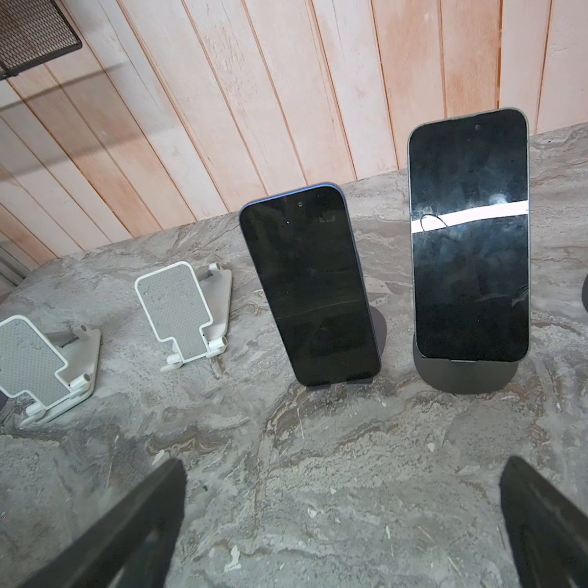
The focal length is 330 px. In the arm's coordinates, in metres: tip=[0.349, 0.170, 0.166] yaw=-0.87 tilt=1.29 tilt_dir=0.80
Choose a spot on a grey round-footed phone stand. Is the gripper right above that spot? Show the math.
Grey round-footed phone stand: at (451, 376)
Spot straight below the gripper: (417, 567)
Error right in the picture ≈ 0.047 m
Error up in the picture ≈ 0.111 m
Picture right, in the arm's axes = (cos(yaw), sin(yaw)) = (cos(-0.87), sin(-0.87)) = (0.645, -0.764)
Picture up, in the arm's axes = (-sin(yaw), cos(yaw)) = (0.764, 0.645)
Move = error right * picture right + error up * picture up = 0.047 * (0.645, -0.764) + 0.111 * (0.764, 0.645) = (0.115, 0.036) m
Target = tip + move = (0.349, 0.170) + (0.115, 0.036) = (0.464, 0.206) m
Length of the move = sqrt(0.115^2 + 0.036^2) = 0.121 m
Lined up (within 0.02 m)? 0.121 >= 0.02, so no
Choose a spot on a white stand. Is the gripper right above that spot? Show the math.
White stand: at (42, 370)
Spot straight below the gripper: (417, 567)
Error right in the picture ≈ -0.360 m
Error up in the picture ≈ 0.165 m
Picture right, in the arm's axes = (cos(yaw), sin(yaw)) = (cos(-0.87), sin(-0.87)) = (0.645, -0.764)
Picture up, in the arm's axes = (-sin(yaw), cos(yaw)) = (0.764, 0.645)
Move = error right * picture right + error up * picture up = -0.360 * (0.645, -0.764) + 0.165 * (0.764, 0.645) = (-0.106, 0.381) m
Target = tip + move = (0.349, 0.170) + (-0.106, 0.381) = (0.243, 0.551) m
Length of the move = sqrt((-0.106)^2 + 0.381^2) = 0.395 m
Lined up (within 0.02 m)? 0.395 >= 0.02, so no
